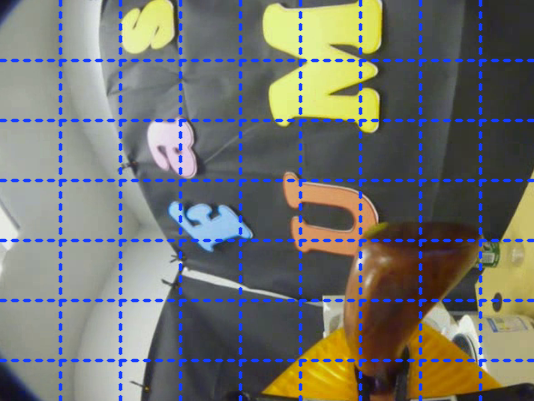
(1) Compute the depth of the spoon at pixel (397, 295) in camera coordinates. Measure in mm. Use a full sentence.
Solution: Relative to the camera, the spoon at pixel (397, 295) sits at a depth of 67 mm.
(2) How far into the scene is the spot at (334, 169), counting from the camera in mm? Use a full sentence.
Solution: Relative to the camera, the spot at (334, 169) sits at a depth of 756 mm.
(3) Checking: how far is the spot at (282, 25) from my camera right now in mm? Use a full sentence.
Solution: The z-distance from the camera to the spot at (282, 25) is 579 mm.
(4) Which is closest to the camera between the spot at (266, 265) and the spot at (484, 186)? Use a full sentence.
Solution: Weighing the spot at (266, 265) against the spot at (484, 186) for camera distance, the nearer is the spot at (484, 186).
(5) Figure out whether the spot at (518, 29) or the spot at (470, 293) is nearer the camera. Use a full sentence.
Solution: Between the spot at (470, 293) and the spot at (518, 29), the one that comes first in depth is the spot at (518, 29).
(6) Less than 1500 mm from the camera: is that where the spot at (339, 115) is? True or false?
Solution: True.
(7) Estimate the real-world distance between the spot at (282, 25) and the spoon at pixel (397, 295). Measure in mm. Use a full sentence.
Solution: The straight-line distance between the spot at (282, 25) and the spoon at pixel (397, 295) is 709 mm.
